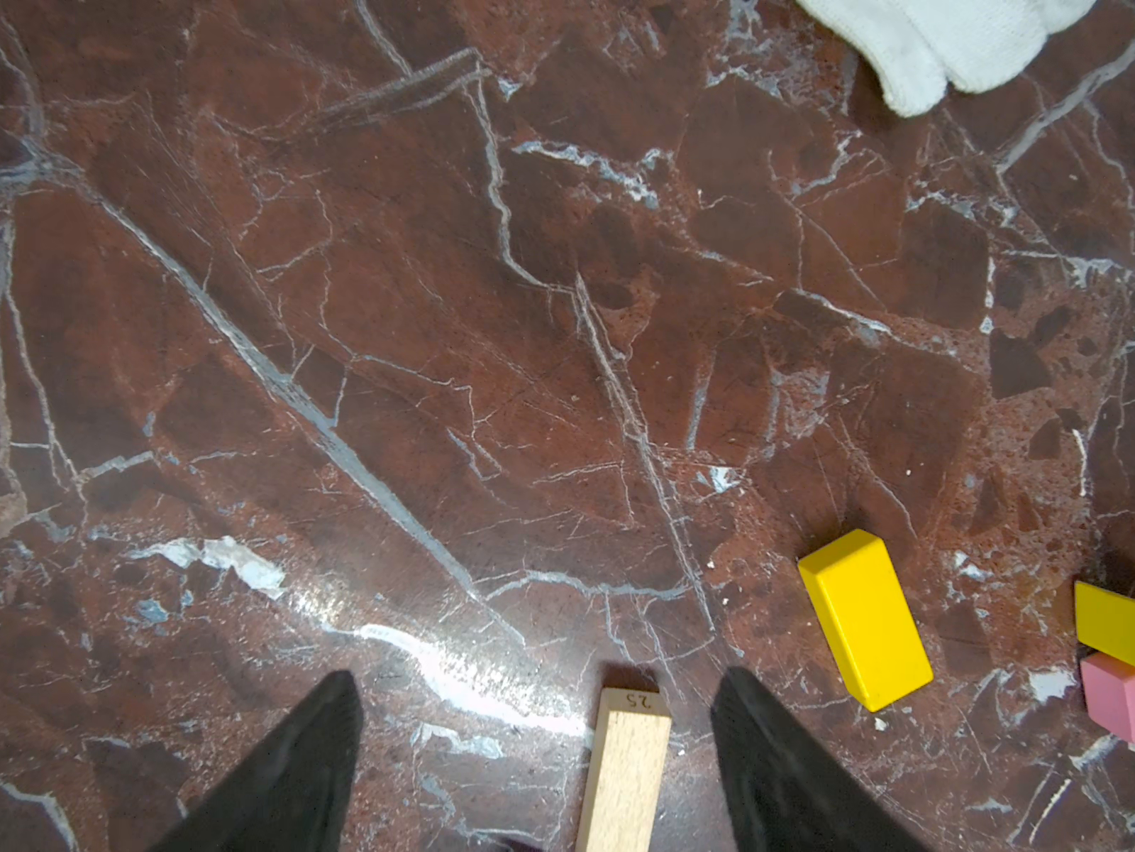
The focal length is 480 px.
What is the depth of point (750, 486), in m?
0.19
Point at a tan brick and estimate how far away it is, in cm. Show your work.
Location: (627, 774)
Edges: (589, 767), (661, 779)
Size in the image = √((661 − 589)² + (779 − 767)²) = 73 px
Actual size ≈ 2.7 cm
Depth = focal length × actual size / size in the image = 480 × 2.7 / 73 = 17.8 cm
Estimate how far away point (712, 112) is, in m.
0.18
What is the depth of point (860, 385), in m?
0.19
